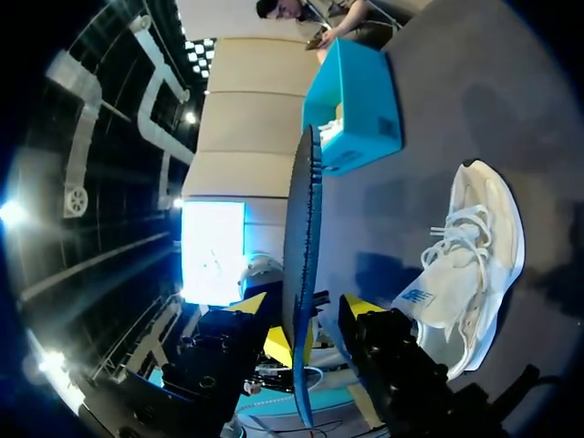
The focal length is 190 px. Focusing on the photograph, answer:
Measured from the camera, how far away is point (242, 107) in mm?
1954

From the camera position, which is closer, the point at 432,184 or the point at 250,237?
the point at 432,184

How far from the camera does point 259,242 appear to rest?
1.930 m

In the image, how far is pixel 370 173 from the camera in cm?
47.6

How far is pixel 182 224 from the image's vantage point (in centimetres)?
160.5

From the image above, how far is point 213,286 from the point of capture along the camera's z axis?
1.716 meters

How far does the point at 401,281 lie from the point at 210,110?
256.3cm

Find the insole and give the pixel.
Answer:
(301,229)

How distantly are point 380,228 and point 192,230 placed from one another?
1.755m

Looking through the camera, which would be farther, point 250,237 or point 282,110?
point 282,110

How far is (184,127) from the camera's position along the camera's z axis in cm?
442.2

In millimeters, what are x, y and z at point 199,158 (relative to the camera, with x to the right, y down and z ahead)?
(-1240, -779, 1921)

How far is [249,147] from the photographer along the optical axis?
208.8cm

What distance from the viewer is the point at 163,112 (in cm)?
367.9

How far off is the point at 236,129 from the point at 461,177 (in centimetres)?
236.3

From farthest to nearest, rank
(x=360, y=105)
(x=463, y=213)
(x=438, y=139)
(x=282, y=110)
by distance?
1. (x=282, y=110)
2. (x=360, y=105)
3. (x=438, y=139)
4. (x=463, y=213)

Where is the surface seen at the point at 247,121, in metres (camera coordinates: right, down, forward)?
(-0.690, -1.242, 2.014)

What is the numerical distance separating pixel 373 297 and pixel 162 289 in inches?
253.88
